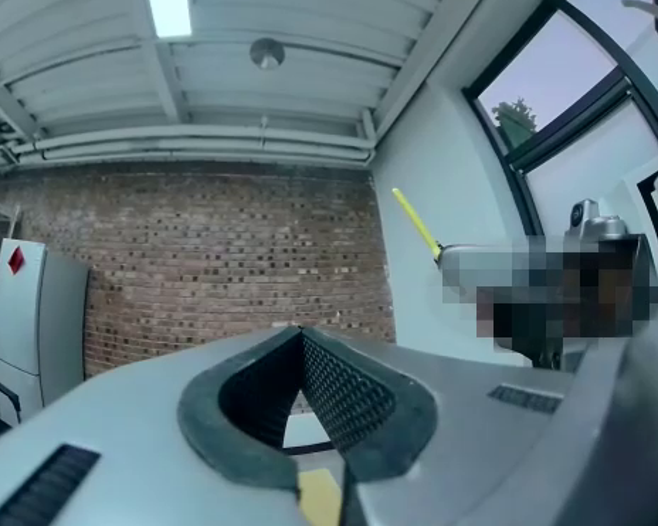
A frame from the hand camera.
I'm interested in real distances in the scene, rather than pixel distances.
How far is point column 353, row 261 away from point column 203, row 333?
4.4 feet
How far into the scene is point column 382, row 102, counting from the camera?
5.0 feet
Depth difference? point column 166, row 251 vs. point column 358, row 54.
1.0 feet
Going by depth from the camera, is point column 203, row 333 the nearer one relative to point column 451, row 111?
no
What is the distance between the camera and point column 102, row 224?
3.9 feet
What is the Euclidean distance between point column 102, row 224 and point column 382, row 102?
8.7 feet
From where this photo was taken, how far away is point column 353, row 261?
6.2 feet
How long would a straight line from point column 166, row 251 to point column 358, row 54 be?
6.8 feet
